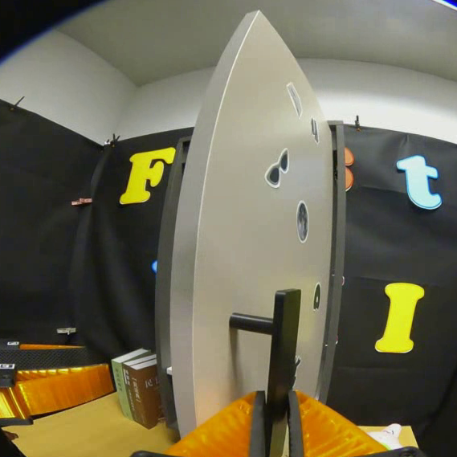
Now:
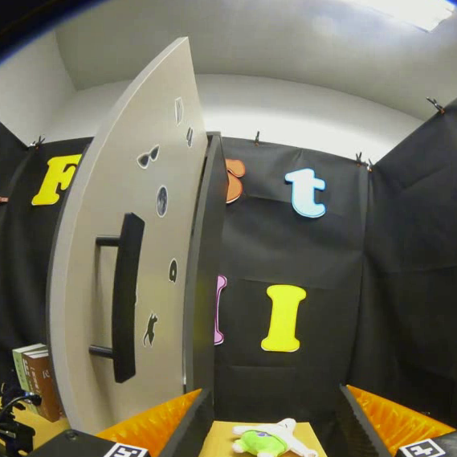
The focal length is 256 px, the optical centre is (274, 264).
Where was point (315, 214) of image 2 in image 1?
[431, 206]
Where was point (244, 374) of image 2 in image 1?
[356, 376]
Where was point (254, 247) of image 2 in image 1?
[372, 243]
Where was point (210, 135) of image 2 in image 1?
[332, 125]
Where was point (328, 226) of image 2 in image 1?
[444, 218]
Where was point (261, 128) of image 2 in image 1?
[359, 112]
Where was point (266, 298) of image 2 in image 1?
[384, 297]
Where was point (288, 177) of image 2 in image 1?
[400, 165]
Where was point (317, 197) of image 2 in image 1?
[432, 187]
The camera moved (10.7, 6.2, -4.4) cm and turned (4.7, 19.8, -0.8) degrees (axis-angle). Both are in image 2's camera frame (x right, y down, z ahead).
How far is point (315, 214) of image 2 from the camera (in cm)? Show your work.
Match in image 1: (431, 206)
Lens distortion: too large to triangulate
Estimated depth ≈ 98.2 cm
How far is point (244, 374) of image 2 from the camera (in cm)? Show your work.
Match in image 1: (356, 376)
Lens distortion: too large to triangulate
Estimated depth ≈ 86.6 cm
